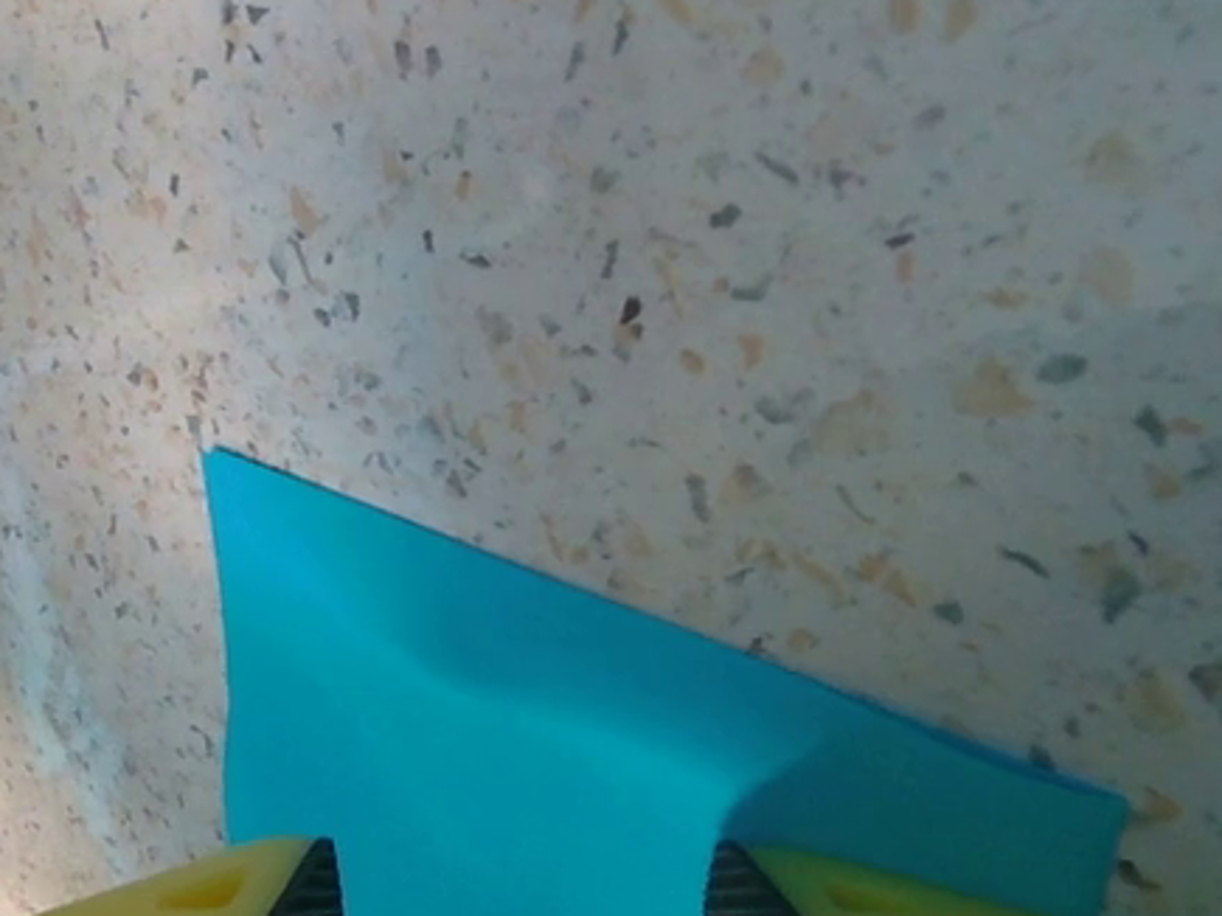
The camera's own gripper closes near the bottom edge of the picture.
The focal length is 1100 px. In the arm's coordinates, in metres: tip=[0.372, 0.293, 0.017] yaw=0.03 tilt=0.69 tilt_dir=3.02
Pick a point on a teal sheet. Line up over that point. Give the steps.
Teal sheet: pixel (515, 751)
Spot straight below the gripper: (596, 834)
Offset right in the picture ≈ -0.010 m
Offset up in the picture ≈ 0.005 m
Picture right, in the arm's axes = (cos(yaw), sin(yaw)) = (cos(0.03), sin(0.03)) = (1.000, 0.030)
Picture up, in the arm's axes = (-sin(yaw), cos(yaw)) = (-0.030, 1.000)
Move = offset right × picture right + offset up × picture up = -0.010 × (1.000, 0.030) + 0.005 × (-0.030, 1.000) = (-0.010, 0.005) m
Target = tip + move = (0.372, 0.293) + (-0.010, 0.005) = (0.362, 0.298) m
Distance to move = √((-0.010)² + 0.005²) = 0.011 m
Lined up before the move (within 0.02 m)? 0.011 < 0.02, so yes
